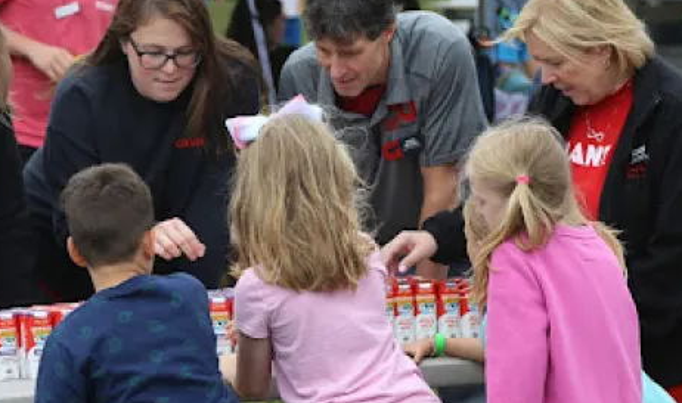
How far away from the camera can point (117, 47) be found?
14.0ft

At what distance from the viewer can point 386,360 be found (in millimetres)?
3626

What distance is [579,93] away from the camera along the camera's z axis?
13.0 feet

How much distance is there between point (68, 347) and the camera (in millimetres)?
3239

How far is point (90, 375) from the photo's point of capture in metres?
3.26

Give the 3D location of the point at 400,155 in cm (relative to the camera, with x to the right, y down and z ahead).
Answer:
(16, -12, 448)

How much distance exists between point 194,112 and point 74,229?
93 centimetres

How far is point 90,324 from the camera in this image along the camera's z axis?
3256 mm

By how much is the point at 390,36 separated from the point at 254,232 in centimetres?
91

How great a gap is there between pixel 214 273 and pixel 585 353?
3.91 feet

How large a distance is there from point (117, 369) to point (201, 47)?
1.15m

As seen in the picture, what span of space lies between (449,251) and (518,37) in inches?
22.6

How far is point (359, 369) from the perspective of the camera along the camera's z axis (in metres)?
3.56

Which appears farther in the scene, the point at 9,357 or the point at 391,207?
the point at 391,207

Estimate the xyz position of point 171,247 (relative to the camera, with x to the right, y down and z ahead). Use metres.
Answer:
(-0.38, 0.10, 3.83)

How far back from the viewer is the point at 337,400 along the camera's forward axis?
11.6 ft

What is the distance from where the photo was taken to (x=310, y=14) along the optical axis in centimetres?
416

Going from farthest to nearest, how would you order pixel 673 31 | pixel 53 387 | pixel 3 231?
pixel 673 31, pixel 3 231, pixel 53 387

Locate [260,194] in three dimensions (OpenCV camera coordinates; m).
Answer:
(-0.17, -0.02, 3.56)

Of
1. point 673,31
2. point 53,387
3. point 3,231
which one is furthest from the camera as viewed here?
point 673,31

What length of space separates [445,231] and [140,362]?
3.89ft

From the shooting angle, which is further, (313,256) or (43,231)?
(43,231)

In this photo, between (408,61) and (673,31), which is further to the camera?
(673,31)
